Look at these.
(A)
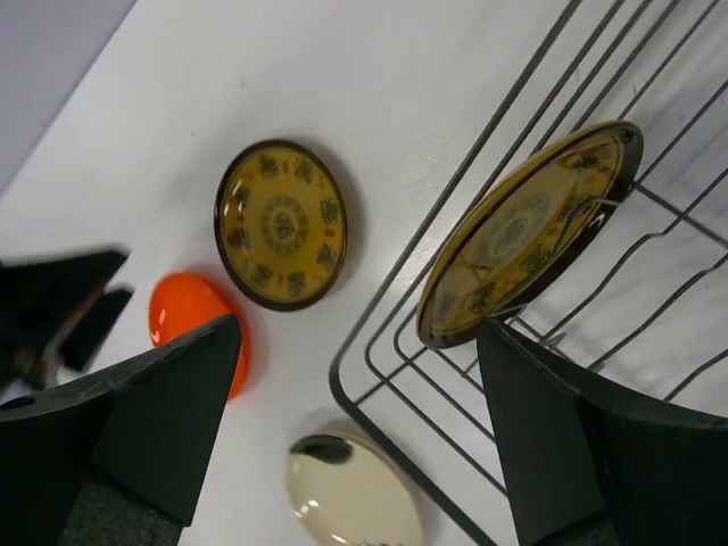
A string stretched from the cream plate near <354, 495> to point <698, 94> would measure 0.413 meters.
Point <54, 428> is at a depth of 0.064 meters.
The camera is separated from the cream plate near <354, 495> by 0.424 meters.
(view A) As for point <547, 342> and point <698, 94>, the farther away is point <547, 342>.
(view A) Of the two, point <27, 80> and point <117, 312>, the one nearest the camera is point <117, 312>.
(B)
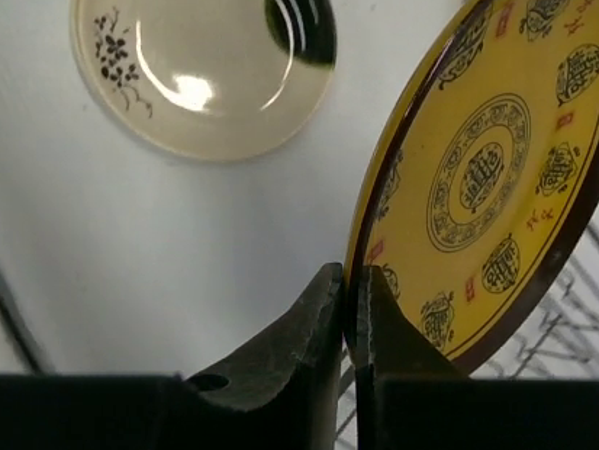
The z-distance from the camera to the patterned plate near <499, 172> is 0.188 meters.
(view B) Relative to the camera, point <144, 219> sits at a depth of 0.374 meters.
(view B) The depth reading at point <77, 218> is 0.361 meters.
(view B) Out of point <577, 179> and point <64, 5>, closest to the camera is point <577, 179>.
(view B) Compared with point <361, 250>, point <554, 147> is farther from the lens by 0.063 meters.
